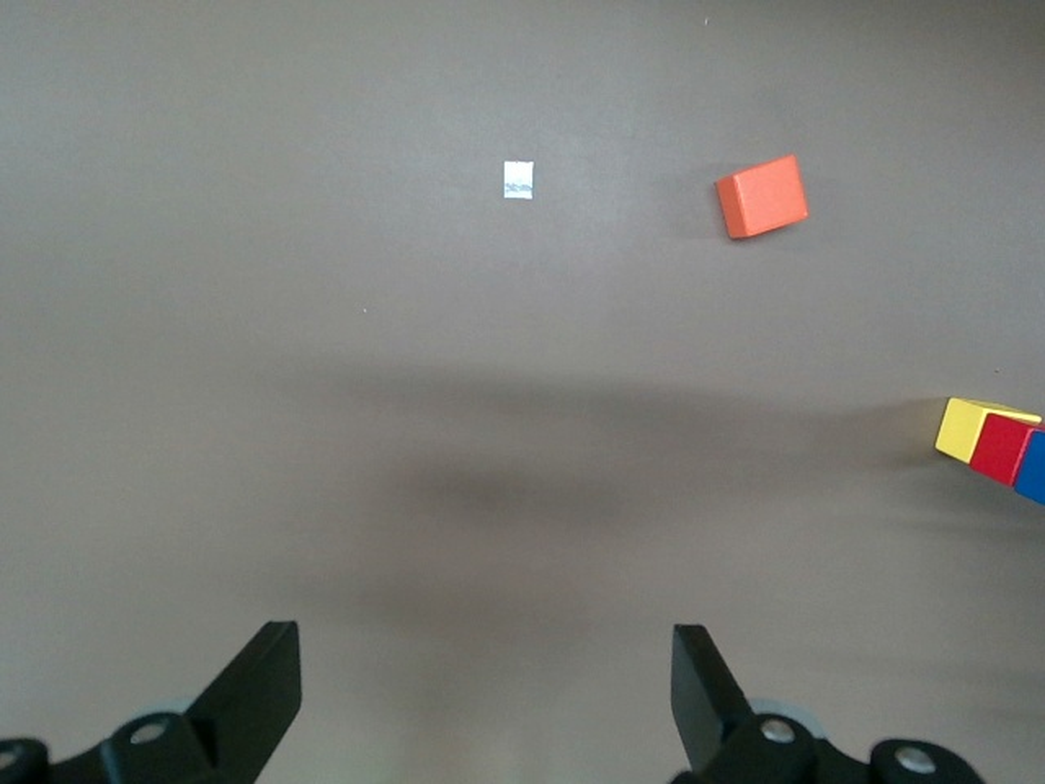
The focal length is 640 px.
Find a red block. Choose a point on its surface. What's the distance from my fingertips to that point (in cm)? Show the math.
Where the fingertips would meet: pixel (487, 638), depth ~ 16.4 cm
Red block: pixel (1003, 441), depth ~ 49.2 cm
Ahead = object depth - fingertip depth = 49.2 - 16.4 = 32.8 cm
Right of the fingertips ~ 38.3 cm
Down from the fingertips ~ -2.9 cm
Distance = sqrt(ahead**2 + right**2 + down**2) = sqrt(32.8**2 + 38.3**2 + (-2.9)**2) = 50.5 cm
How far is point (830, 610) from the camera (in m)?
0.61
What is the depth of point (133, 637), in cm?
62.9
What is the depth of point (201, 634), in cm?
62.7
